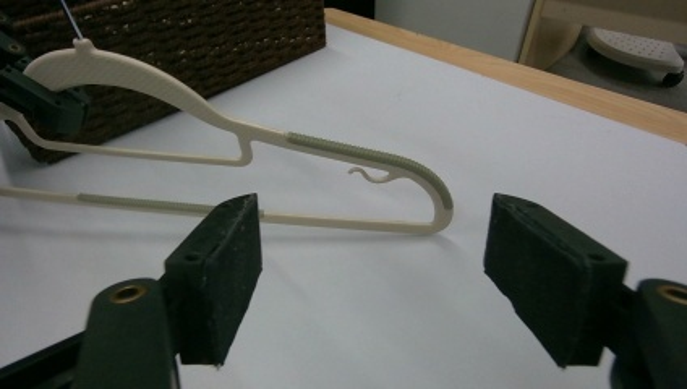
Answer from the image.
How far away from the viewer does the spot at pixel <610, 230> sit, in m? Roughly 0.25 meters.
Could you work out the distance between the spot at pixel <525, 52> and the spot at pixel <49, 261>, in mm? Straight line: 1538 millimeters.
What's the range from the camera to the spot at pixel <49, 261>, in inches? It's about 11 inches away.
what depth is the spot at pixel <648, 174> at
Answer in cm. 29 centimeters.
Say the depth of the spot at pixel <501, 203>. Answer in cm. 9 centimeters or so.
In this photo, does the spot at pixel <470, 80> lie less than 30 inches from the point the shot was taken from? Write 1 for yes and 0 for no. 1
